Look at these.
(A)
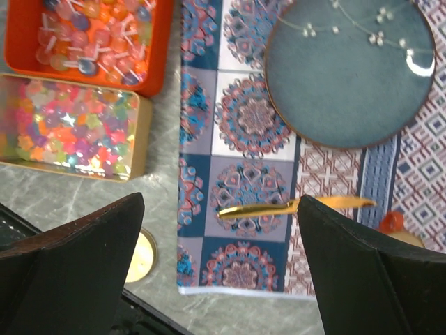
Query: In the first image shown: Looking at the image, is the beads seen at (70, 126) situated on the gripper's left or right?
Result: Pretty sure it's left.
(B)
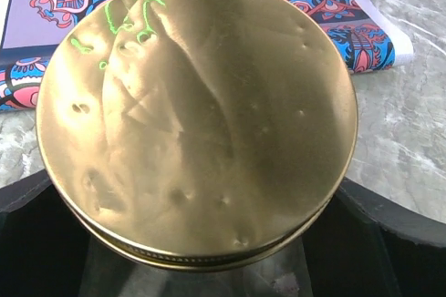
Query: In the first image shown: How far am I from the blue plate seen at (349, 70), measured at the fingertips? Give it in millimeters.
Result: The fingertips are 301mm from the blue plate seen at (349, 70).
